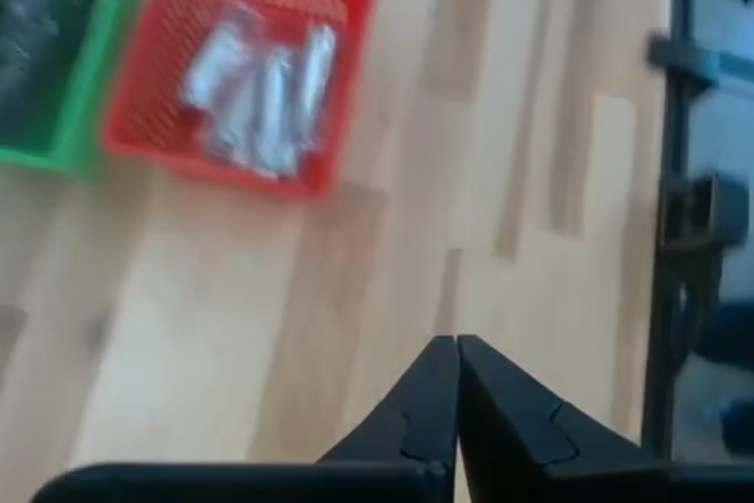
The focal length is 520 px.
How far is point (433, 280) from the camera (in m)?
0.327
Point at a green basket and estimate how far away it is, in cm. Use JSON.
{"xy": [77, 102], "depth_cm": 25.3}
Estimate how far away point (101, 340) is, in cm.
28.5
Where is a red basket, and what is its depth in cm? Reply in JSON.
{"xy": [150, 126], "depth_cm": 30.2}
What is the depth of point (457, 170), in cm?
34.5
